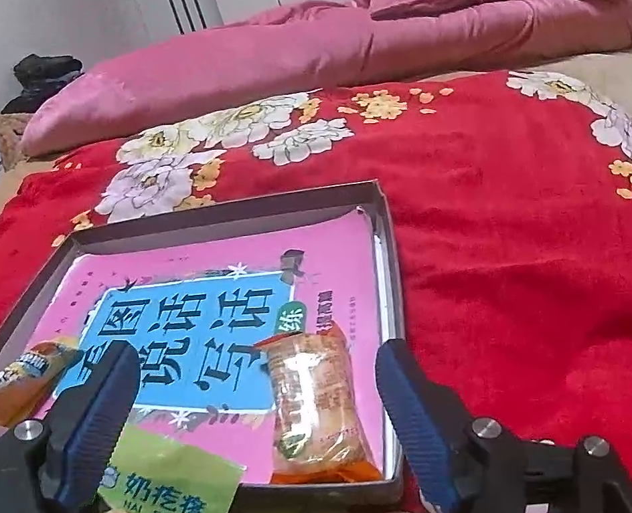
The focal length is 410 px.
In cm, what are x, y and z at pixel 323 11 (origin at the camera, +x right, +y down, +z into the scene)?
(3.3, -55.9, 82.2)

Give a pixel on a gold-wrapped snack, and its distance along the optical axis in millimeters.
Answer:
[25, 382], 220 millimeters

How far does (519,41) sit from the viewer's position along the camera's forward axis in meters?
0.587

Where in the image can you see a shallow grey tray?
(389, 265)

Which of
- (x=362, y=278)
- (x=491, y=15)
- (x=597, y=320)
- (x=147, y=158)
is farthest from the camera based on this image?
(x=491, y=15)

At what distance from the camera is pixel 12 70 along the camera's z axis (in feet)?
5.555

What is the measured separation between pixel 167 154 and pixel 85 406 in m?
0.502

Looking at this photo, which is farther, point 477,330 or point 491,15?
point 491,15

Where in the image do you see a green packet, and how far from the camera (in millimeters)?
(172, 489), 147 millimeters

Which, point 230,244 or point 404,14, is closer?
point 230,244

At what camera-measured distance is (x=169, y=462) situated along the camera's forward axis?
151 millimetres

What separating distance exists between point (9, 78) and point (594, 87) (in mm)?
2563

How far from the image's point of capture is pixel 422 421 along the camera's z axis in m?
0.088

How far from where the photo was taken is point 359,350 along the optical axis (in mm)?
229

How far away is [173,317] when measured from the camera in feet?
0.920

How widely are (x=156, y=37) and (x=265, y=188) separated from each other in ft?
10.962

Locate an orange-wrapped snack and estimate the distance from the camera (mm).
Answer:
[316,406], 179 mm

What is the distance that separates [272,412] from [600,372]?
18.4 cm

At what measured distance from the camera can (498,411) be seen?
17.9 cm

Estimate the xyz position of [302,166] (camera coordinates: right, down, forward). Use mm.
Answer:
(-12, -85, 387)

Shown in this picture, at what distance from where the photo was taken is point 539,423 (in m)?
0.166
